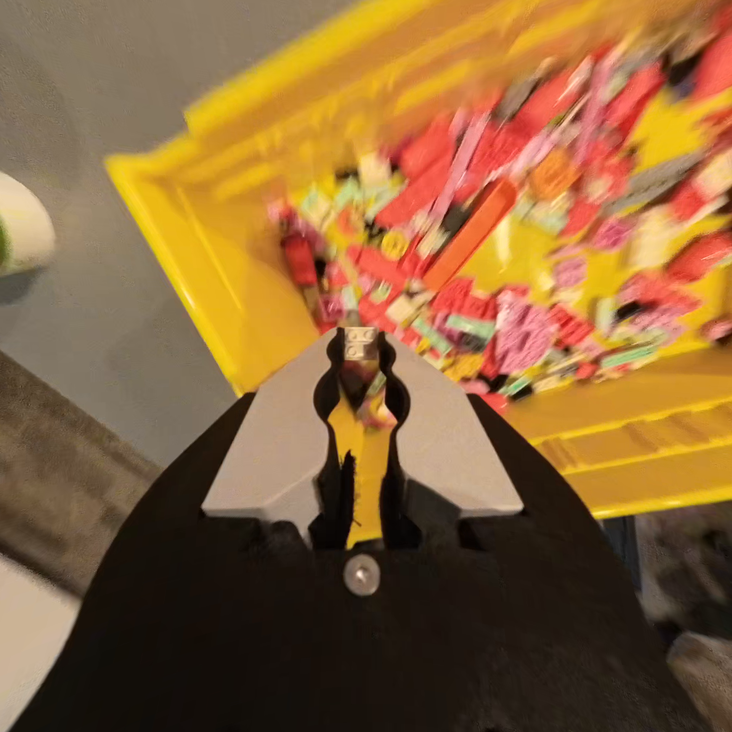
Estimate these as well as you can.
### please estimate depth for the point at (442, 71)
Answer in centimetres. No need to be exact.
Approx. 12 centimetres.

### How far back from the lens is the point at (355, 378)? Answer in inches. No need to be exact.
Approx. 9 inches.

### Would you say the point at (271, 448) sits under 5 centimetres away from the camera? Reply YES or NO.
NO.

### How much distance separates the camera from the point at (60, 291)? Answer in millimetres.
Approx. 237 millimetres.

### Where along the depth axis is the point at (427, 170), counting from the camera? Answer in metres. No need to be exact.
Approx. 0.17 metres.

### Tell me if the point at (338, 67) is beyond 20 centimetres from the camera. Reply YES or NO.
NO.

